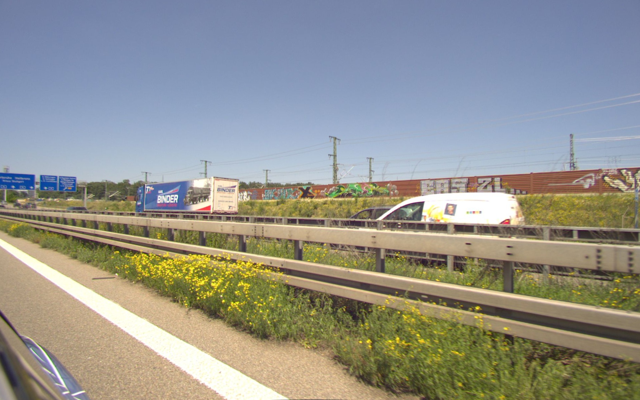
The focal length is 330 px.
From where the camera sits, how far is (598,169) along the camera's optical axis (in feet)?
93.0

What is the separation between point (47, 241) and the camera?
38.3ft

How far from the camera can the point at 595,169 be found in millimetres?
28524

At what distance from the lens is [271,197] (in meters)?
56.5

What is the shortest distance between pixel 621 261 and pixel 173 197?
33.4 metres

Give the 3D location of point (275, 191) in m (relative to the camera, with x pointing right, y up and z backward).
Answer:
(-6.72, 1.27, -55.87)

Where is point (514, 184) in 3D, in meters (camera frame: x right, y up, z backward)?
(19.51, 1.40, -32.54)

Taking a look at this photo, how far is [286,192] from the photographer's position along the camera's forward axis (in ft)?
177

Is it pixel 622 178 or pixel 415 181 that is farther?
pixel 415 181

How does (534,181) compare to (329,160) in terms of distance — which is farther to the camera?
(329,160)

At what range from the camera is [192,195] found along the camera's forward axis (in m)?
29.3

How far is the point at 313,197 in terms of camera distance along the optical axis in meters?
49.9

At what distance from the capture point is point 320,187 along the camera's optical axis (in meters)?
49.1

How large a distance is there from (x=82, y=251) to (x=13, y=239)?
28.8 ft

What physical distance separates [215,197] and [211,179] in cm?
151

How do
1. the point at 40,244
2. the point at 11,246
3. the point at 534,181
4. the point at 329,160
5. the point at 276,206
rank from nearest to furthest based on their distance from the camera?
1. the point at 40,244
2. the point at 11,246
3. the point at 534,181
4. the point at 276,206
5. the point at 329,160

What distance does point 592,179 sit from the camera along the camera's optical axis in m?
28.6

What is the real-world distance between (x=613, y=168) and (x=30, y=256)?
38.0 metres

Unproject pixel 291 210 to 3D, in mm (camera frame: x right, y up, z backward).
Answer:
(-3212, -1603, -46187)

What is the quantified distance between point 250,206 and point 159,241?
18.2 meters

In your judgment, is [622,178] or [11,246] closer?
[11,246]

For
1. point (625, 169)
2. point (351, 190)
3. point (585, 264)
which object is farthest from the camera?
point (351, 190)

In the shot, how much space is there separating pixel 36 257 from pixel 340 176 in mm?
54361
